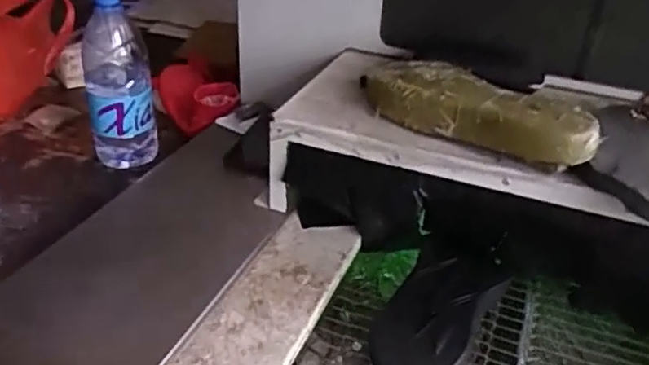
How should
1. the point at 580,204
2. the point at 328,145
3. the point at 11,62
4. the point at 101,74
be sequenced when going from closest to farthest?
the point at 580,204
the point at 328,145
the point at 101,74
the point at 11,62

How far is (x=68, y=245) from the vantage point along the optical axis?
2.173 feet

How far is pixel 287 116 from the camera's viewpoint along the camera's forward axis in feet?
2.263

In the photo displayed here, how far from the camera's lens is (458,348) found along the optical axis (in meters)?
0.586

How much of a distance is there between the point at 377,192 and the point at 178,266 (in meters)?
0.237

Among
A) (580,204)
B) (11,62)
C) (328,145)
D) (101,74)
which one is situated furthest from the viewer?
(11,62)

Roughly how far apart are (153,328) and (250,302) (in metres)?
0.109

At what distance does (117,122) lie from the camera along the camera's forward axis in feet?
2.838

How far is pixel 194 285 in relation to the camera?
0.624 meters

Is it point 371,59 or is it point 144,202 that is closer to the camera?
point 144,202

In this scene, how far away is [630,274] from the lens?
0.603 meters

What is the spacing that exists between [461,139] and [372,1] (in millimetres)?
728

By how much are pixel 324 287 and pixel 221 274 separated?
4.51 inches

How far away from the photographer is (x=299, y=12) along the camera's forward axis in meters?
1.134

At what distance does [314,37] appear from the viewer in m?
1.233

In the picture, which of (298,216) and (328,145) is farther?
(298,216)

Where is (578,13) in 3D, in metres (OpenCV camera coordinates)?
(0.321, -0.214, 0.757)

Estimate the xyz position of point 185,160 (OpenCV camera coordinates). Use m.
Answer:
(-0.195, -0.032, 0.841)

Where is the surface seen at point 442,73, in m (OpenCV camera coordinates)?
(0.132, -0.122, 0.669)

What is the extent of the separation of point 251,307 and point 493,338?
0.890 ft

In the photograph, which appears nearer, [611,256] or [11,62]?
[611,256]

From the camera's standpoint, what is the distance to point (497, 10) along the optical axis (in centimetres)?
77.2

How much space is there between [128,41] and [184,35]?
53.1cm
